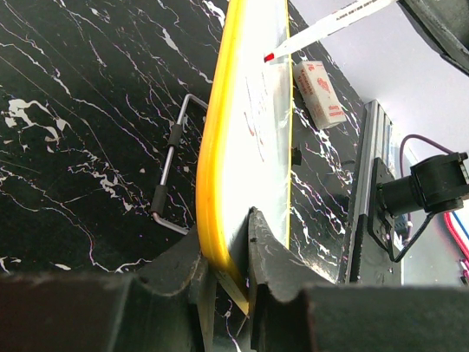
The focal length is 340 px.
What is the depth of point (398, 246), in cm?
60.0
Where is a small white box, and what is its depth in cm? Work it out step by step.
Location: (323, 105)
Edges: (304, 61), (332, 126)
Apparent size = sqrt((332 - 304)^2 + (126 - 61)^2) = 71 px
True size: about 11.7 cm
Distance from the camera = focal length * true size / apparent size = 340 * 11.7 / 71 = 56.0 cm
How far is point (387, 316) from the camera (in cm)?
3.2
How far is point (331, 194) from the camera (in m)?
0.514
